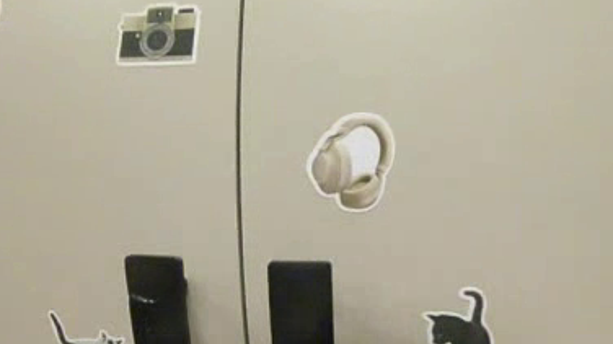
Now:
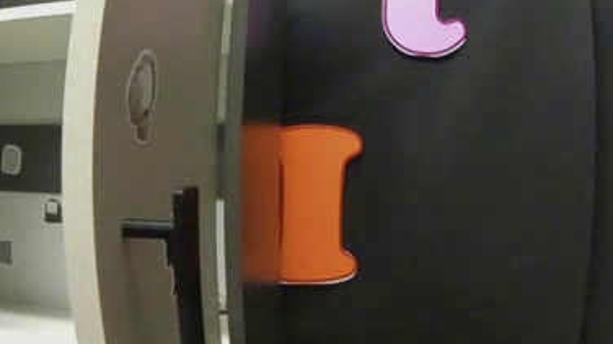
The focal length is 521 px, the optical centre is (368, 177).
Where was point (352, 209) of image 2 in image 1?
hidden
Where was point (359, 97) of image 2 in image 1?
hidden
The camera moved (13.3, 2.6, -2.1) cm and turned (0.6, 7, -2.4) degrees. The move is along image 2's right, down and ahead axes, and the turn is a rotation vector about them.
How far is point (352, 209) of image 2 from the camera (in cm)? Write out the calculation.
In image 1: hidden, so can't triangulate
Depth ≈ 41.0 cm
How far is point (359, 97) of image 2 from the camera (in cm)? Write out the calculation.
In image 1: hidden, so can't triangulate
Depth ≈ 40.7 cm
